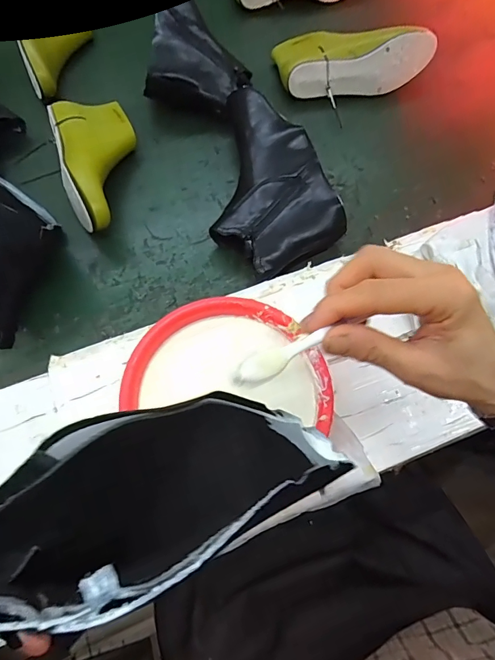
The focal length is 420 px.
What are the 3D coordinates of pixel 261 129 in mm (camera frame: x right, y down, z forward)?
(19, -272, 571)

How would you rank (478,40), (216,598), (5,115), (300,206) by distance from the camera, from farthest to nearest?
1. (478,40)
2. (5,115)
3. (300,206)
4. (216,598)

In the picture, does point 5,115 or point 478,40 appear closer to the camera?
point 5,115

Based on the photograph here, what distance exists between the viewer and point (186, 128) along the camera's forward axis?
0.64 metres

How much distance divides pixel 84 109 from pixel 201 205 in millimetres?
208

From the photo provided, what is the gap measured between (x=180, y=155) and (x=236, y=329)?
345mm

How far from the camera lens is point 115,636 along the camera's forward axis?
3.346ft

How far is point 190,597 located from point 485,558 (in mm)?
331

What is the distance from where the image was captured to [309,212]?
1.724 feet

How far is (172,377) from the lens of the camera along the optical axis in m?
0.41

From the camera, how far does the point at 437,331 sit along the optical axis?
250 mm

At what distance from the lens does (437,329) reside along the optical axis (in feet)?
0.82

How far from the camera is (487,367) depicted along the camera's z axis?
249 mm

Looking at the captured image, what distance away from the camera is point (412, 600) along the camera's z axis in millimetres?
414

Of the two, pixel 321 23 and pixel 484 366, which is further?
pixel 321 23

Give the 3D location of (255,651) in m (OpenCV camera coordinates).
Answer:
(0.008, 0.314, 0.410)

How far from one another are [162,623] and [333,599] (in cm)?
19.7

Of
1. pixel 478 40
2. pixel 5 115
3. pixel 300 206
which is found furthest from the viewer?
pixel 478 40

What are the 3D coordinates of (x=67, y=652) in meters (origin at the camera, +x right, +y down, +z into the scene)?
(-0.428, 0.766, 0.996)

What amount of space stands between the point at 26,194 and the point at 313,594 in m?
0.63

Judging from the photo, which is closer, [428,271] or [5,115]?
[428,271]

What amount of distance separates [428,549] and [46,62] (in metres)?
0.83

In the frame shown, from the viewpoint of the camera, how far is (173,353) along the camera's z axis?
1.344 ft
